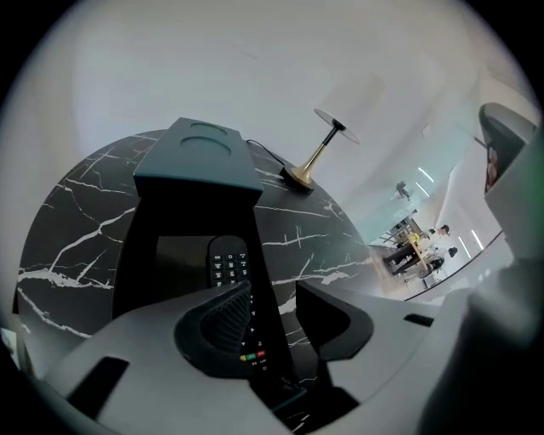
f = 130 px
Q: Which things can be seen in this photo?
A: A black remote control, a dark teal box-like object, a table lamp, a dark marbled table, gripper jaws and some people in the background.
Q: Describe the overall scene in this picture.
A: A wide-angle view looks past a gripper's dark jaws at a black table with white veins. A remote control, a dark teal box-like object and a lamp with a gold and black stem are on or above the table. In the background to the right, people are near a table in a bright room.
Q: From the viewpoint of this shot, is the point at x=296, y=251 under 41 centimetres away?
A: Yes.
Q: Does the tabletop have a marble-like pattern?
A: Yes, it does.
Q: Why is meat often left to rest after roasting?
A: Resting helps the meat hold on to its juices when it is sliced.
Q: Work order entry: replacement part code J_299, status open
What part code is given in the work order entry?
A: J_299
